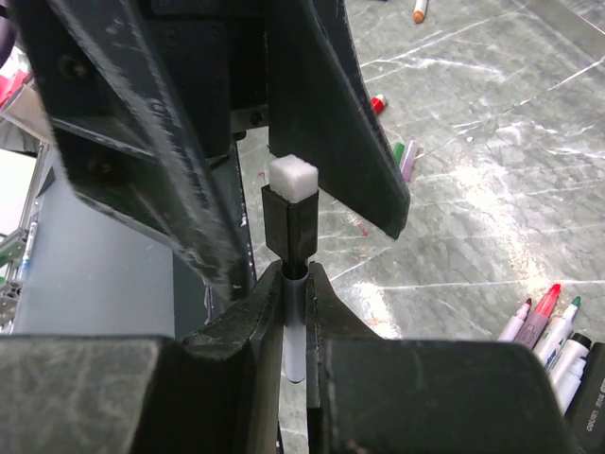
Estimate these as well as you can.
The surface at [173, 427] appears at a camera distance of 0.03 m.
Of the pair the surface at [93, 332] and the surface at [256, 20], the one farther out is the surface at [93, 332].
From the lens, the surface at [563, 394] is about 0.22 m away.
